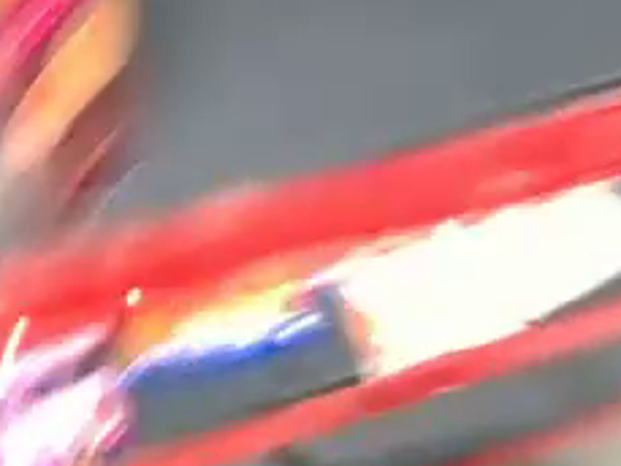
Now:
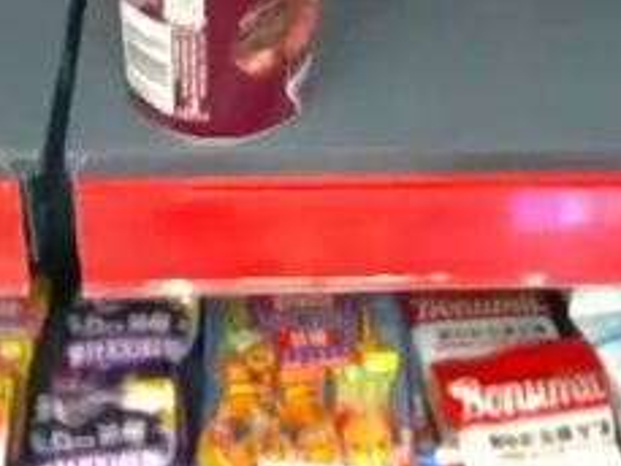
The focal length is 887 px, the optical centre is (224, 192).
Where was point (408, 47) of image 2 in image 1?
[228, 60]
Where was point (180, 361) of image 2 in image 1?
hidden
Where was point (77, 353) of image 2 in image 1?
hidden
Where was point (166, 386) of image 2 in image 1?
hidden
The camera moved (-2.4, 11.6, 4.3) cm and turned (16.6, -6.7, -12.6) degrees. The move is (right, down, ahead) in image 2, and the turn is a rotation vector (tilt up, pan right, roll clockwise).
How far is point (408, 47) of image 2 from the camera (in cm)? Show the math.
Same point in image 1: (228, 60)
Lens distortion: small
Corrected for the turn = (228, 60) rotated by (-16.6, 6.7, 12.6) degrees = (333, 333)
Shift in y = 333 - 47 = 286 px
Pixels from centre = 333 - 192 = 141 px
Depth = (focal length × move down - pixels from centre × move ahead) / shift = (887 × 11.6 - 141 × 4.3) / 286 = (10289.2 - 606.3) / 286 = 9682.9 / 286 = 33.9 cm
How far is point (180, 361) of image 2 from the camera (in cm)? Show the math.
Same point in image 1: hidden, so can't triangulate
Estimated depth ≈ 67.1 cm
